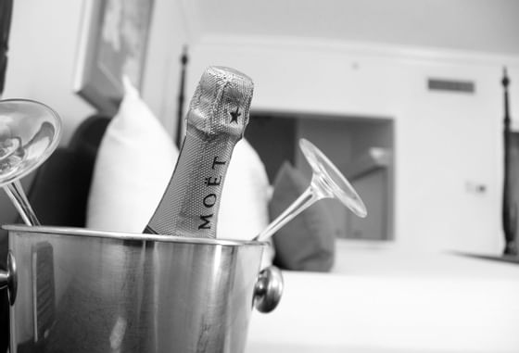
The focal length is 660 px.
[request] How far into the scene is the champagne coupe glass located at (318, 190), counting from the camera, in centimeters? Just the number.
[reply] 55.3
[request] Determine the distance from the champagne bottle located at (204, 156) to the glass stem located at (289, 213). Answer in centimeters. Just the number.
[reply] 11.7
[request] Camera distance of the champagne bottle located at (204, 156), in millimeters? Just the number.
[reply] 466
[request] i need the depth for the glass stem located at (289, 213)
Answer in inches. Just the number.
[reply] 21.8
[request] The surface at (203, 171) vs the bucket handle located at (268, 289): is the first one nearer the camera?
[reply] yes
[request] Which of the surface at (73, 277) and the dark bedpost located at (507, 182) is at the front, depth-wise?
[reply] surface at (73, 277)
